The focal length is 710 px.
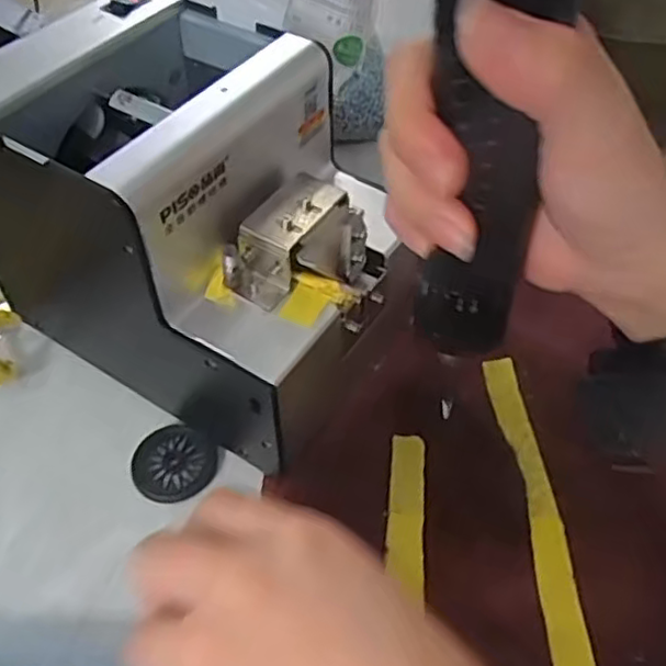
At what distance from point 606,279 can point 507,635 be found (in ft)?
0.495

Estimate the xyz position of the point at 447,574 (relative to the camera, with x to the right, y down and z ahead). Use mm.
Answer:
(48, 100, 305)

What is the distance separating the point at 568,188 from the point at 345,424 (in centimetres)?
17.7

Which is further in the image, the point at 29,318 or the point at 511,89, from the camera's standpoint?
the point at 29,318

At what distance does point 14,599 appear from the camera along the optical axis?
11.96 inches

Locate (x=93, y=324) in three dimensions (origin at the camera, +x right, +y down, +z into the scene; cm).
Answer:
(-12.4, -0.5, 37.3)

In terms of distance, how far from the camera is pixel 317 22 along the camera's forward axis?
425 millimetres

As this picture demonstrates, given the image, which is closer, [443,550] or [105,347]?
[443,550]

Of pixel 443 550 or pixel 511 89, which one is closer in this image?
pixel 511 89

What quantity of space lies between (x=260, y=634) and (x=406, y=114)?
0.138 meters

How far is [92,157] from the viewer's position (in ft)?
1.113

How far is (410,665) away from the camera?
0.539 ft

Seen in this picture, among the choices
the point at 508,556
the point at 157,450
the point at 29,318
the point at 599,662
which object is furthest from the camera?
the point at 29,318

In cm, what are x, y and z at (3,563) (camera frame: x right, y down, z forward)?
(-13.9, 9.7, 31.2)

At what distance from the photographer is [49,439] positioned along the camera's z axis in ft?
1.139

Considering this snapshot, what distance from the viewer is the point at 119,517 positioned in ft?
1.060

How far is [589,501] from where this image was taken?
321 mm

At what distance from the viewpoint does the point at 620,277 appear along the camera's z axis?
224 mm

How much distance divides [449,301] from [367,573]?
3.51 inches

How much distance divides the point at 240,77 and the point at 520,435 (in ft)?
0.681

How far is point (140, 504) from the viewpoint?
327mm

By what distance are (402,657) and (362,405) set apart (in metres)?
0.182

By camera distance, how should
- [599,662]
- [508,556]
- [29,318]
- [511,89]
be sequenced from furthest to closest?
1. [29,318]
2. [508,556]
3. [599,662]
4. [511,89]
